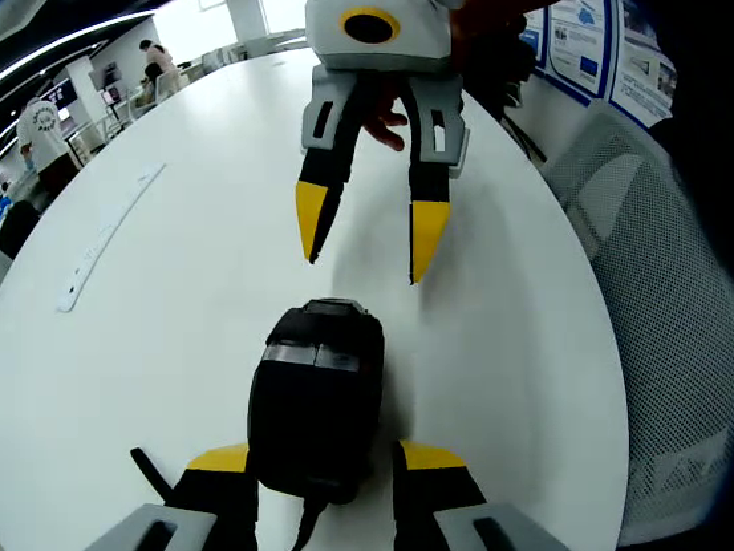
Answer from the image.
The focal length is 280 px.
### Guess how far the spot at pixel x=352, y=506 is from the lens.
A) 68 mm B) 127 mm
B

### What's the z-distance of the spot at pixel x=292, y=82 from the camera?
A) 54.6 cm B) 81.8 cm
B

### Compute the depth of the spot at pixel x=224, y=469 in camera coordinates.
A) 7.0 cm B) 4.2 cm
A

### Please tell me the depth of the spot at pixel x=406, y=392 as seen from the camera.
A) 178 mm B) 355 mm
A

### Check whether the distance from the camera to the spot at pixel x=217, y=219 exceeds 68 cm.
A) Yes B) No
B

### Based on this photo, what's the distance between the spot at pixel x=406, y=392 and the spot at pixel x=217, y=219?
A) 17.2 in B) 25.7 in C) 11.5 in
C

